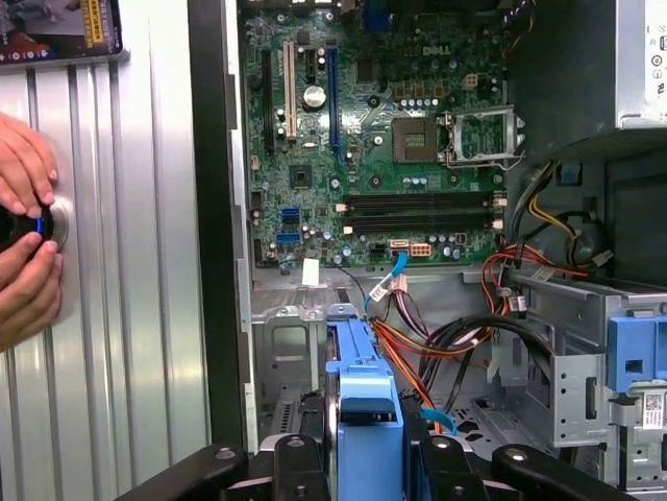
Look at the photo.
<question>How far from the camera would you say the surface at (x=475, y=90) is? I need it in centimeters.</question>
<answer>39.4 cm</answer>
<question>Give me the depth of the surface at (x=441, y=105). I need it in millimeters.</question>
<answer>395 mm</answer>
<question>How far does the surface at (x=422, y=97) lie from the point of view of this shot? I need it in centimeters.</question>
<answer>39.4 cm</answer>
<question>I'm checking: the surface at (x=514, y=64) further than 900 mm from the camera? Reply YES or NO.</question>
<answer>NO</answer>
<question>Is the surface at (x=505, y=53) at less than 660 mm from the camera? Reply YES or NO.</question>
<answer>YES</answer>
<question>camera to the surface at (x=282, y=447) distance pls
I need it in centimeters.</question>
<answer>10.7 cm</answer>
